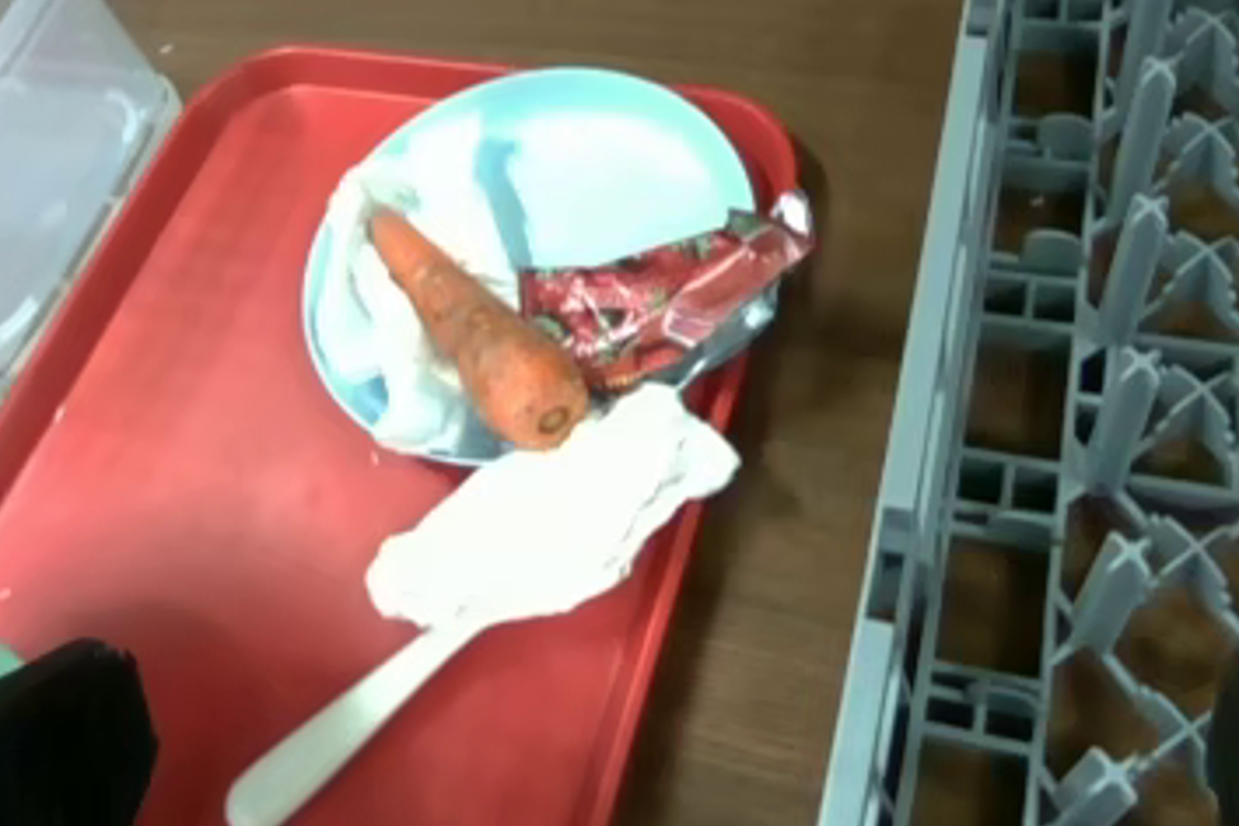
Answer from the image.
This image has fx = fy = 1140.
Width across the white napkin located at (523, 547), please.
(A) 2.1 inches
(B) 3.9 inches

A

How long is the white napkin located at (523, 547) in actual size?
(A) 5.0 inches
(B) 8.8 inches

A

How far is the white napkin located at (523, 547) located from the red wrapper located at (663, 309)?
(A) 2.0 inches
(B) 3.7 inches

B

